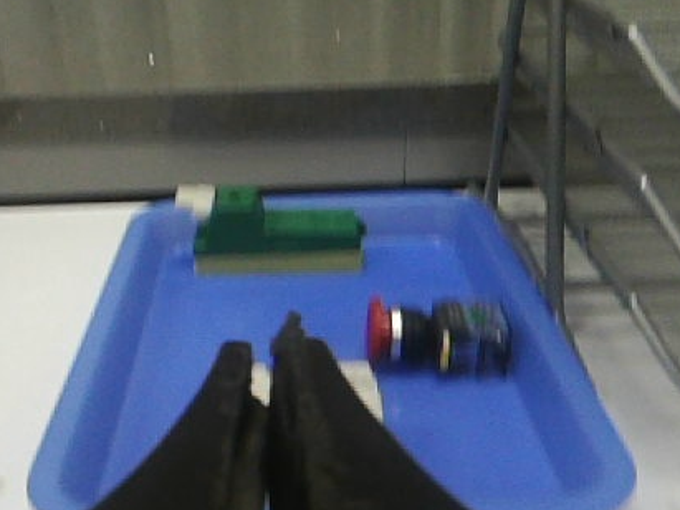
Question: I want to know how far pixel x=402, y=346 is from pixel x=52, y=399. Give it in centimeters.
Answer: 19.5

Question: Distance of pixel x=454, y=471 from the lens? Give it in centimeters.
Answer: 39.4

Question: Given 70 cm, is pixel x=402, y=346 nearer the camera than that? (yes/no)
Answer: Yes.

